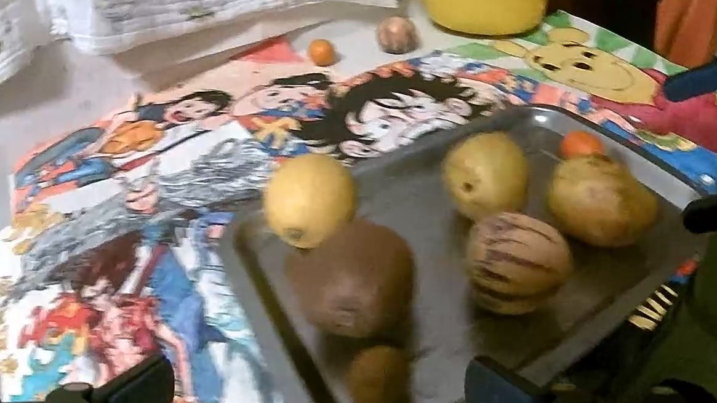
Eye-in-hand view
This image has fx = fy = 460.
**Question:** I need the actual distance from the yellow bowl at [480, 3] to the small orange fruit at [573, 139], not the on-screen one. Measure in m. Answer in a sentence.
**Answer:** Measured point to point, the yellow bowl at [480, 3] and the small orange fruit at [573, 139] are 0.292 metres apart.

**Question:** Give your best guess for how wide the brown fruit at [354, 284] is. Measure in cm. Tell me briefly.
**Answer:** The width of the brown fruit at [354, 284] is 5.9 centimetres.

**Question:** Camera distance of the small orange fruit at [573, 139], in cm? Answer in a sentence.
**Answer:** The small orange fruit at [573, 139] appears at a camera distance of 28.2 centimetres.

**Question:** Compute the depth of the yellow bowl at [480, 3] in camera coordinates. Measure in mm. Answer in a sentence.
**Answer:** From the viewpoint of this photo, the yellow bowl at [480, 3] is 473 millimetres away.

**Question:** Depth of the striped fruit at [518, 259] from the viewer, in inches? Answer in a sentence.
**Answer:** The striped fruit at [518, 259] appears at a camera distance of 7.5 inches.

